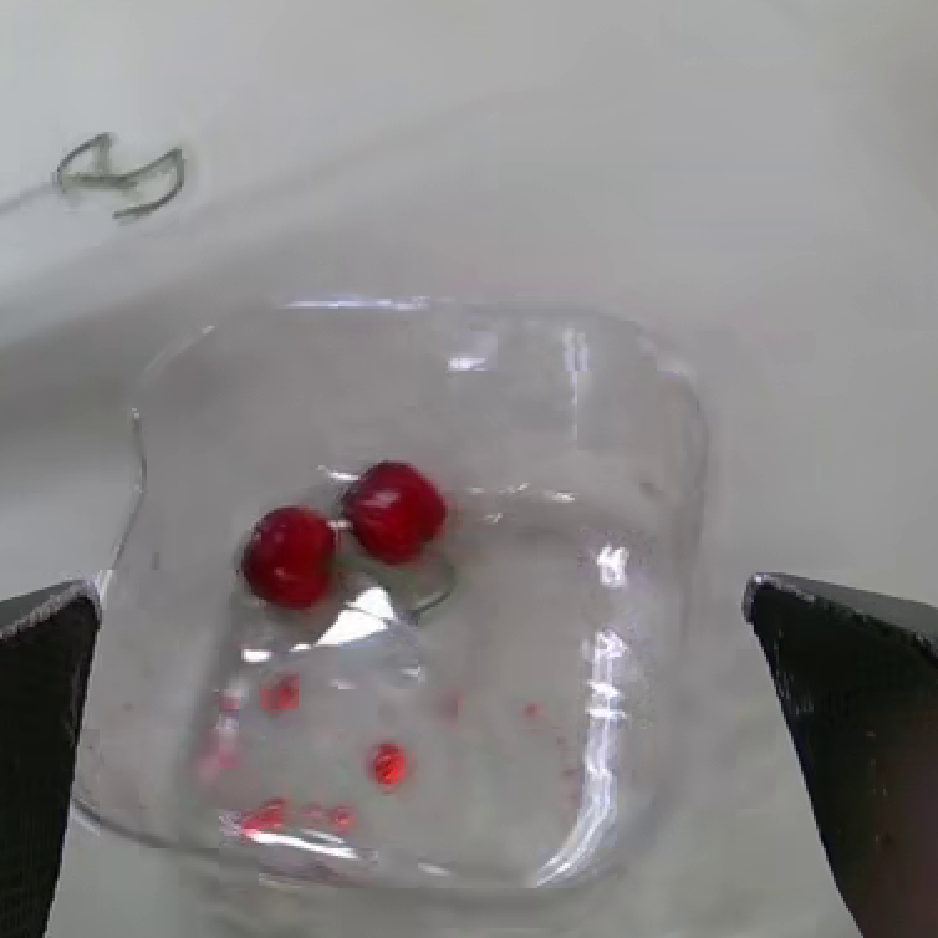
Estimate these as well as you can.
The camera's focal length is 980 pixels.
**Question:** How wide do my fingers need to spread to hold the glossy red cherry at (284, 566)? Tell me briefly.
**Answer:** Measured across, the glossy red cherry at (284, 566) comes to 27 millimetres.

